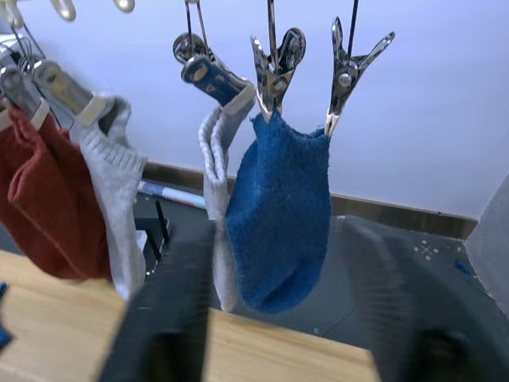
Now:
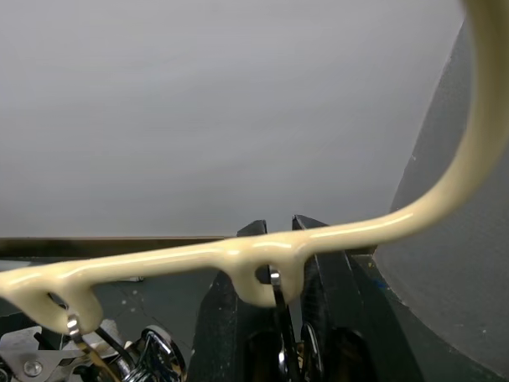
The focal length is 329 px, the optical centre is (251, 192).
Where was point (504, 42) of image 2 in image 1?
out of view
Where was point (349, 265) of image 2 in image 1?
on the gripper
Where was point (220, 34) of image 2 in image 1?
out of view
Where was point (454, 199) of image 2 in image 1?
out of view
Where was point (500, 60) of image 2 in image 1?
out of view
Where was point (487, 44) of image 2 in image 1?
out of view
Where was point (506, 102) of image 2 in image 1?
out of view
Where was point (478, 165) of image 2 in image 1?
out of view
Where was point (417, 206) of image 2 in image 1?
out of view
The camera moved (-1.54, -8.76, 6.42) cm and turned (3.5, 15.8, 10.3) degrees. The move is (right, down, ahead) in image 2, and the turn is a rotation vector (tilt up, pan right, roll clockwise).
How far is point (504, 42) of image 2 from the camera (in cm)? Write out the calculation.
In image 1: out of view, so can't triangulate
Depth by eye ≈ 6.0 cm
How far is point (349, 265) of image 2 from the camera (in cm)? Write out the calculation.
In image 1: it moves with the camera, so can't triangulate
Depth by eye ≈ 7.0 cm
